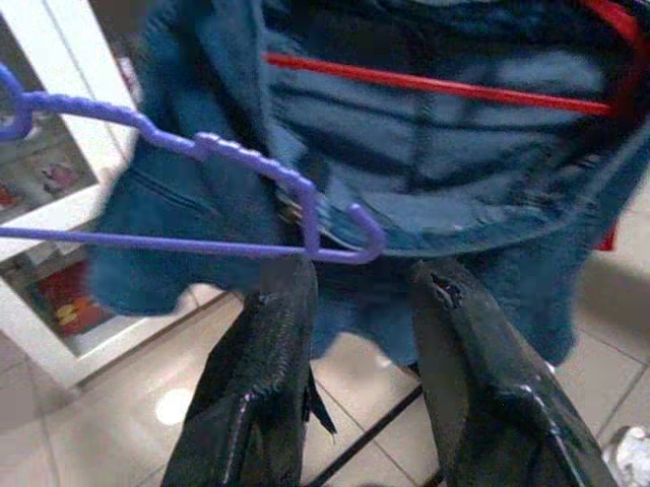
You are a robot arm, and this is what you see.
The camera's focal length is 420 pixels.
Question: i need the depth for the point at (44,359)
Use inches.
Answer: Around 35.3 inches

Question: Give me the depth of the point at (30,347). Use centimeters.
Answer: Around 86.7 centimeters

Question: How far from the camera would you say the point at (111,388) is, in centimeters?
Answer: Around 100.9 centimeters

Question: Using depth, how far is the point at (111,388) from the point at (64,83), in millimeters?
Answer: Around 703 millimeters

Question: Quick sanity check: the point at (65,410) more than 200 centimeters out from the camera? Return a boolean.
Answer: False

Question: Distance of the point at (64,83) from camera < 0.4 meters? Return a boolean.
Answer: False

